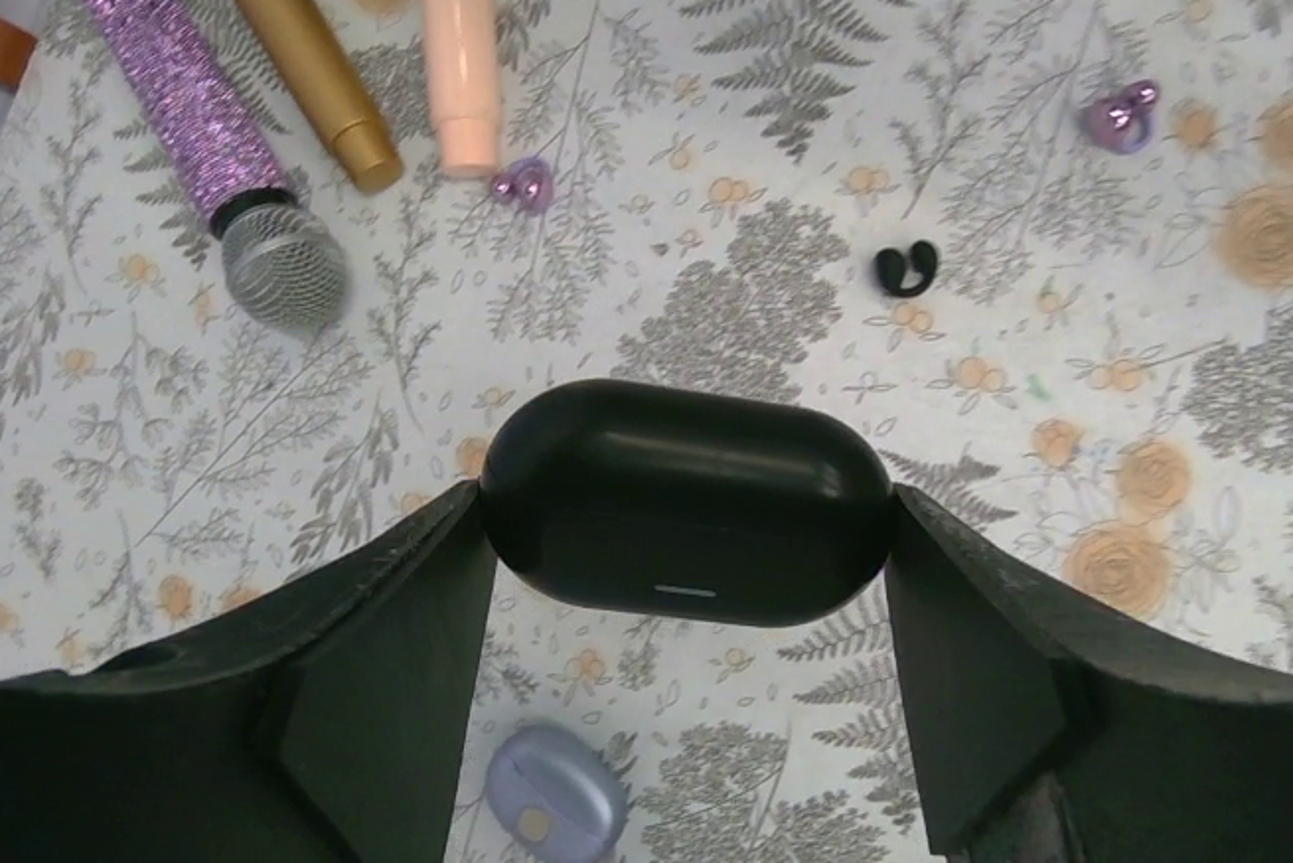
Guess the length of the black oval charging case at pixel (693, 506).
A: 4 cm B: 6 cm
B
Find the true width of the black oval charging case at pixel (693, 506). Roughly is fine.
4 cm
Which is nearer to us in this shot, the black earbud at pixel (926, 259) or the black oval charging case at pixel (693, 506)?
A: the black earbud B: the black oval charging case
B
